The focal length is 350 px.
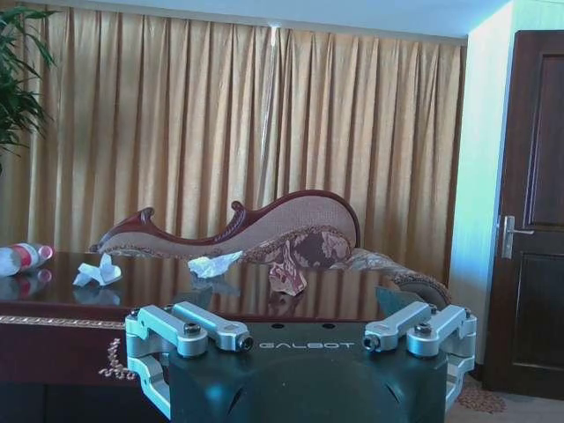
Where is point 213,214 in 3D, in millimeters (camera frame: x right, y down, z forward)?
(-512, 3, 2738)

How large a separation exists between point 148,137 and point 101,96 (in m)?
0.465

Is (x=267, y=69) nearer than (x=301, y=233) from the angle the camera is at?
No

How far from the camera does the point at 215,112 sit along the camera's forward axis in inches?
106.30

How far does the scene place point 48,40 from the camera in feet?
8.490

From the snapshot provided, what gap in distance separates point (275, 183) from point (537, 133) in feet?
5.582

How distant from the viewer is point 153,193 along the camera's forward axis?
2.698m

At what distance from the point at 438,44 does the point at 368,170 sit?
1.190 meters

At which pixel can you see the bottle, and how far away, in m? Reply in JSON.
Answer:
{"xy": [22, 257], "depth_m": 0.741}

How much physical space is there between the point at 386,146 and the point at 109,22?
2.365 metres

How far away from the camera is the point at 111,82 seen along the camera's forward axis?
103.81 inches

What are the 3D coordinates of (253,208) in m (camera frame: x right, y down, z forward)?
(-0.198, -0.046, 2.742)

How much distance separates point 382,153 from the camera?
2.805 m

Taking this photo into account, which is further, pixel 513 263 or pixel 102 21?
pixel 102 21

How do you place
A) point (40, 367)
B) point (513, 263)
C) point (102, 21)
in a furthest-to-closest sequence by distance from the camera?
1. point (102, 21)
2. point (513, 263)
3. point (40, 367)

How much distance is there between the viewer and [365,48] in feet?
9.104

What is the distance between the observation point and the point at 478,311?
202.6 cm

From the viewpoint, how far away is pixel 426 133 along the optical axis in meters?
2.834
